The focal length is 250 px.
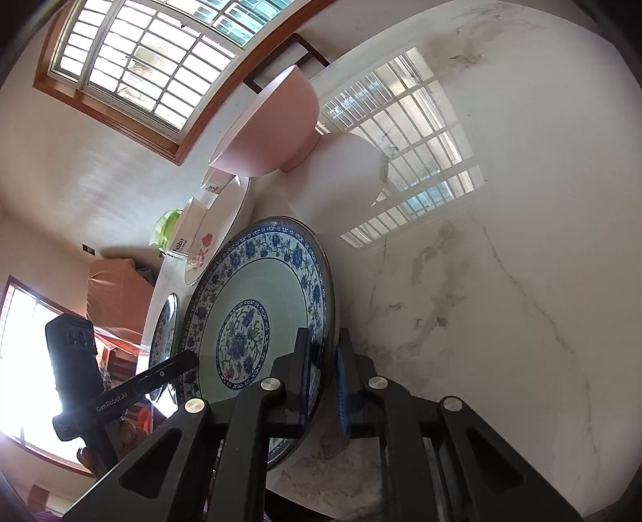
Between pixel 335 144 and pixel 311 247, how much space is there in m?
0.139

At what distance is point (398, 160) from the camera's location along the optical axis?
0.507 feet

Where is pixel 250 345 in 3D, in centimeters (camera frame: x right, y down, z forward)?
(-5.3, 5.5, 17.6)

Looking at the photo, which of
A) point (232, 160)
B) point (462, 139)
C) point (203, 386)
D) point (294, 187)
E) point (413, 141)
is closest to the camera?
point (462, 139)

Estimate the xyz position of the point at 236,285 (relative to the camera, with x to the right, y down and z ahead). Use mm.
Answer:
(-76, 12, 215)

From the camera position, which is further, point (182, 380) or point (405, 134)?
point (182, 380)

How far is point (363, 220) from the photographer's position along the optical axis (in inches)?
6.20

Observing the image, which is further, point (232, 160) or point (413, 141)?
point (232, 160)

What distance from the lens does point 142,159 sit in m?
1.173

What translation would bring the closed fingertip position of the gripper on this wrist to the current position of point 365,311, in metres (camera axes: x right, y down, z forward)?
(0.023, -0.016, 0.000)

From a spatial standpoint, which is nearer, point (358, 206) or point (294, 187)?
point (358, 206)

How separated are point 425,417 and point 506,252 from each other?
0.252 feet

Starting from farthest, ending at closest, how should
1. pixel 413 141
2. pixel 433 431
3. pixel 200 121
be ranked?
pixel 200 121 → pixel 413 141 → pixel 433 431

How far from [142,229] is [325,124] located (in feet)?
7.086

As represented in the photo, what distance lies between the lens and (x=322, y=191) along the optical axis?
0.677 ft

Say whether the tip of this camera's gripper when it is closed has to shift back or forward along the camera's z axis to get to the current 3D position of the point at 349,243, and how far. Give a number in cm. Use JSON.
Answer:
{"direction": "forward", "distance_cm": 2.8}

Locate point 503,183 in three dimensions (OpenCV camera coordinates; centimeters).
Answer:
(9.4, -4.6, 9.5)

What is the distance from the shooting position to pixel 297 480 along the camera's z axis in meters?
0.109

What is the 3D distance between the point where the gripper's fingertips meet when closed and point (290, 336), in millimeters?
30

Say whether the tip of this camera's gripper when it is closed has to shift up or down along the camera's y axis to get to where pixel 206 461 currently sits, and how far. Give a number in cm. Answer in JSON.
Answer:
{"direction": "down", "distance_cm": 1.9}

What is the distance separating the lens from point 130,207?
1509 mm

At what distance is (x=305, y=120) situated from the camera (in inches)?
8.19

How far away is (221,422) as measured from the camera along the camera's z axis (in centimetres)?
6.2

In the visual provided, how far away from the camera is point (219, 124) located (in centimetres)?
107.2

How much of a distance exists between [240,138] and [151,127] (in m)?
1.557

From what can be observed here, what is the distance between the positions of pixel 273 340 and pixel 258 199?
0.210 m

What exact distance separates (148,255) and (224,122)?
169.5 cm
